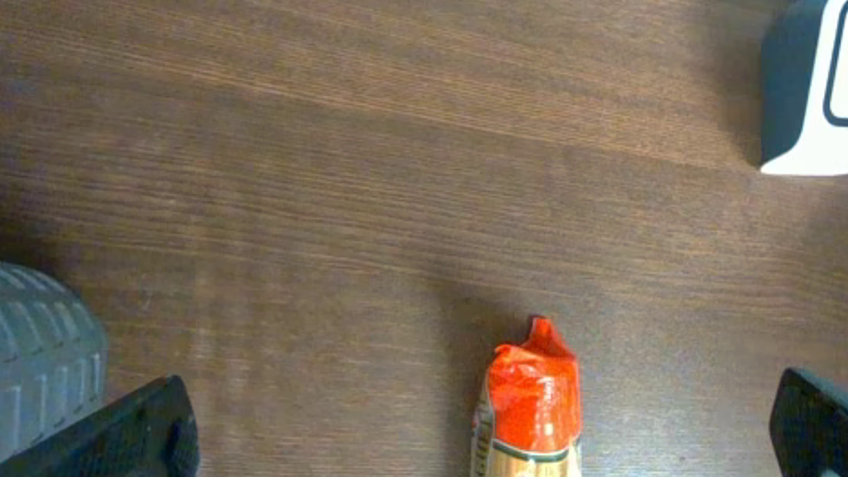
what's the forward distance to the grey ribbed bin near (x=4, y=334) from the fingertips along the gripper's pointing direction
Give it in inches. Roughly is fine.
4 inches

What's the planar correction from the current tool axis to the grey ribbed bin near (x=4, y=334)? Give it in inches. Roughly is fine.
8 inches to the left, 3 inches down

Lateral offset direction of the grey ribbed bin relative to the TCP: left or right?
Left

